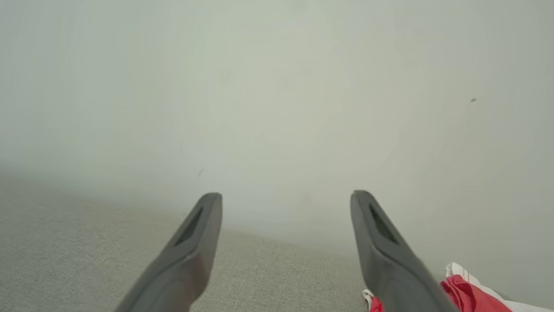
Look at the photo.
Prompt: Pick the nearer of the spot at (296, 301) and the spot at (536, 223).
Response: the spot at (296, 301)

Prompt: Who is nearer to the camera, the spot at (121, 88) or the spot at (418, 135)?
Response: the spot at (418, 135)

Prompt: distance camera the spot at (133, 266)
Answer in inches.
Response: approximately 13.3 in

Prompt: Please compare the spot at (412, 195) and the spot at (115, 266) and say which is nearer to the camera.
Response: the spot at (115, 266)

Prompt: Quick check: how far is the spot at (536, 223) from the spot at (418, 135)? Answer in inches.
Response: approximately 9.3 in

